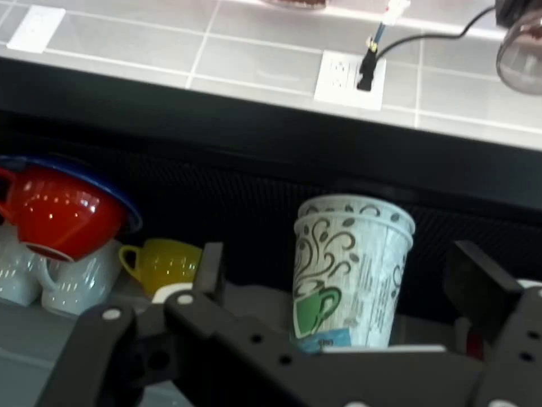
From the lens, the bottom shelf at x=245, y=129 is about 27.5 centimeters away.
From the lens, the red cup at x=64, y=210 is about 32.3 centimeters away.
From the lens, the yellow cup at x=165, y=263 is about 46.8 centimeters away.
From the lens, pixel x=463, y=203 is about 26.9 centimeters away.
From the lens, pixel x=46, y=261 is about 46.3 centimeters away.
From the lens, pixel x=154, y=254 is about 47.1 centimeters away.
